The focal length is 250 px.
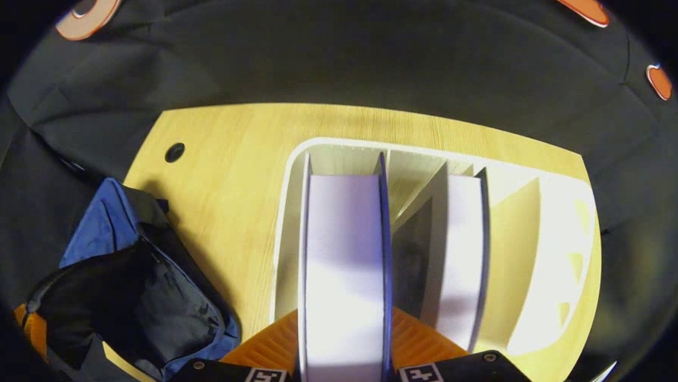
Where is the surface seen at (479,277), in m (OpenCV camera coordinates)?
(0.082, 0.055, 0.117)

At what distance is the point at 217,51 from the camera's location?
286mm

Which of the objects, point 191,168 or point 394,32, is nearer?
point 394,32

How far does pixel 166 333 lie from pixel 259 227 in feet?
1.024

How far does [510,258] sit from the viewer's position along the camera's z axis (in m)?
0.221

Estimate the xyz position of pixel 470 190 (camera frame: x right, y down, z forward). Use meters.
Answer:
(0.084, -0.001, 0.139)

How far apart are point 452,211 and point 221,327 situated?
0.345 m

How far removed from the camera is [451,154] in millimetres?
199

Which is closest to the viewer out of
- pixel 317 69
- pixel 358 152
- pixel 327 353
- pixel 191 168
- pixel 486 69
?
pixel 327 353

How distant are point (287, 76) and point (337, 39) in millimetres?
132

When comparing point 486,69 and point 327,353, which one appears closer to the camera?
point 327,353

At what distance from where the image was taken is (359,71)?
0.337 m

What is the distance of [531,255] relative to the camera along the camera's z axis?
0.602 feet

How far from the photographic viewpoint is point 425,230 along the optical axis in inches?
6.47

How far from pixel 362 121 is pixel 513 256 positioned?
0.360 m

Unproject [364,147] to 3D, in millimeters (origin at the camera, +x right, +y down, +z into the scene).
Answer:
(22, -43, 206)

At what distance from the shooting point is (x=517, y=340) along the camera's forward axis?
15.3 cm

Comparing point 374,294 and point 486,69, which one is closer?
point 374,294

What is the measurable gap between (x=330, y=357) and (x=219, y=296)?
31.0 cm

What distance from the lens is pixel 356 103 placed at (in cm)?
44.4

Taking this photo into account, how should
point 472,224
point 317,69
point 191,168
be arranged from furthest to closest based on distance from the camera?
point 191,168 → point 317,69 → point 472,224

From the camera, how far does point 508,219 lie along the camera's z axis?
241 mm

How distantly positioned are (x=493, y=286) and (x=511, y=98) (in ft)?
1.098
